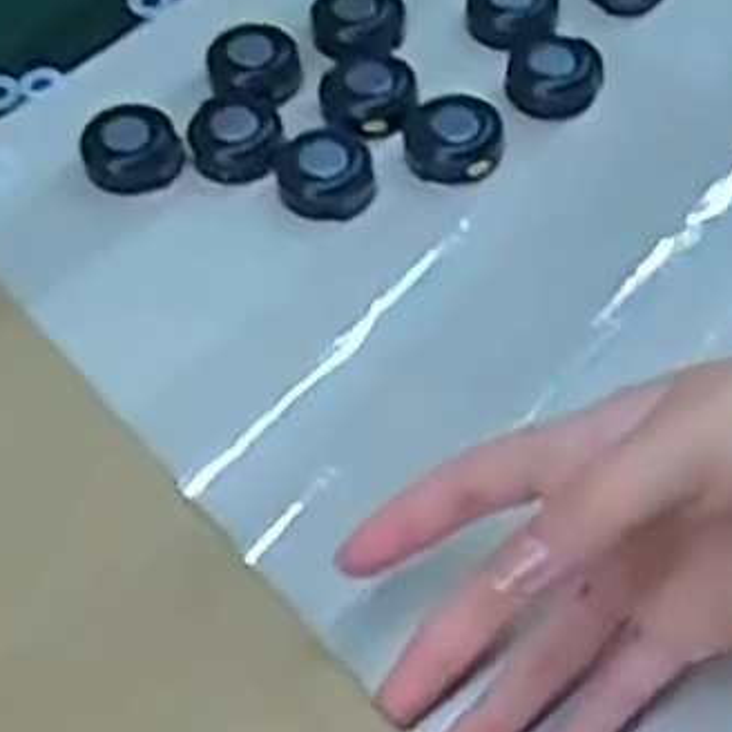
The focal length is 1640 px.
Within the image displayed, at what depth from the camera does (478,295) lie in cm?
48.3

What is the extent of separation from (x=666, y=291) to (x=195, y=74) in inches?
6.71

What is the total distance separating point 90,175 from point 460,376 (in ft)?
0.438

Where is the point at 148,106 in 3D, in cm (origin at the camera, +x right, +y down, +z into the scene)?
(-6.8, -8.2, 52.0)

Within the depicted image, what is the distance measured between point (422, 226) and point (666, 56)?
99 millimetres

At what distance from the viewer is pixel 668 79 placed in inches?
20.22

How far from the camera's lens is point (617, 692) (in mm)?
384

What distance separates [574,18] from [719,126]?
0.204 feet

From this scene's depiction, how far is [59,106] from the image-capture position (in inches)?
20.50

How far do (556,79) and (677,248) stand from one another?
7.8 cm

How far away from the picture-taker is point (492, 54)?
1.723 ft

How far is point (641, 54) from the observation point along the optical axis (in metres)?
0.522

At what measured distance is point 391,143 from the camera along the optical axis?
50.6 cm

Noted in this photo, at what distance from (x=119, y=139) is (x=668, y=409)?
0.764 feet

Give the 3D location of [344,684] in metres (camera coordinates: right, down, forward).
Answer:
(-0.005, 0.077, 0.405)

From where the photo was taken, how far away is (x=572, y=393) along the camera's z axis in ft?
1.546

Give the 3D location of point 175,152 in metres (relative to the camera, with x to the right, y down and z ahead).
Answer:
(-0.059, -0.066, 0.513)

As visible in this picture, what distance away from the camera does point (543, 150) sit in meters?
0.508
